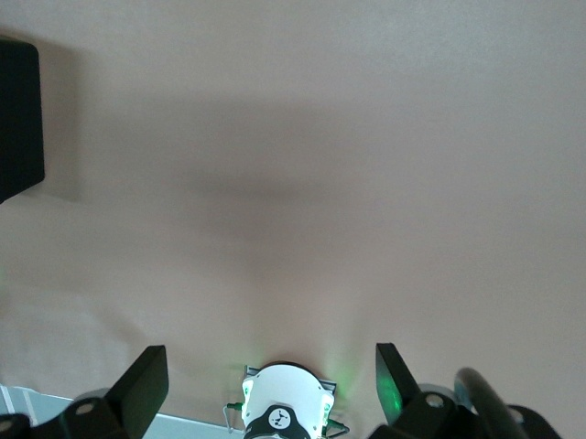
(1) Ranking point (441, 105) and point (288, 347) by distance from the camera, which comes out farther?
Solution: Point (288, 347).
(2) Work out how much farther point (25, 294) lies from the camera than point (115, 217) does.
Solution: 114 millimeters.
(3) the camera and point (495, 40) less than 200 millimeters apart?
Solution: No.
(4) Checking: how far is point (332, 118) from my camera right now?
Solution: 502 millimeters.
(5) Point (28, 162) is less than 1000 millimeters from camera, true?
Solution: Yes.
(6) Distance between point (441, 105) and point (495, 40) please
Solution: 94 millimeters.
